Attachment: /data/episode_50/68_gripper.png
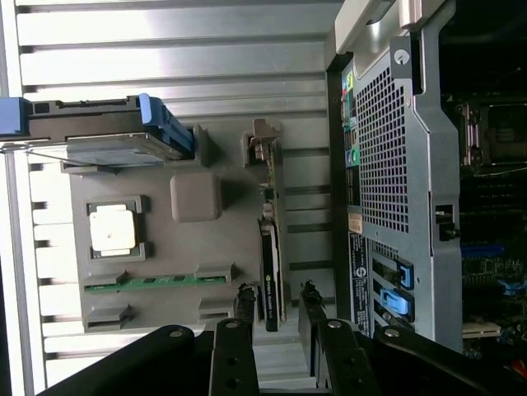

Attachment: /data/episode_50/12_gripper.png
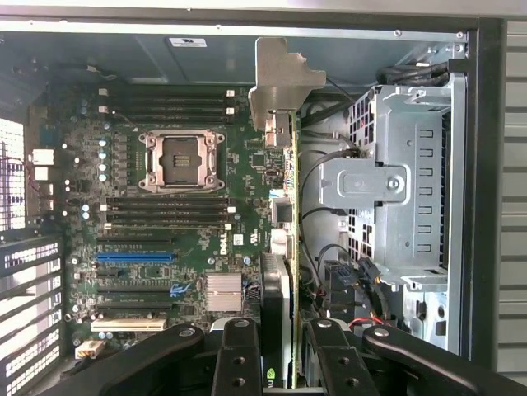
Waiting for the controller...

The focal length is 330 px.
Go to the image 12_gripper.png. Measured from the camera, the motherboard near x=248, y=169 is 16 inches away.
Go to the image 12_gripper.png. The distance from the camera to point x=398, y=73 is 12 inches.
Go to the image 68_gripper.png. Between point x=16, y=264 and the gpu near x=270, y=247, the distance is 11 inches.
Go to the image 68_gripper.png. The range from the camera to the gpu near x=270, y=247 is 10 inches.
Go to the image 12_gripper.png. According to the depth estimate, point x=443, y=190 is 13 inches from the camera.
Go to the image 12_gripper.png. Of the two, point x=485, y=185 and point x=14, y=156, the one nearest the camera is point x=485, y=185.
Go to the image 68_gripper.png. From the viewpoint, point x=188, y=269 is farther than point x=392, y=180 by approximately 4 inches.
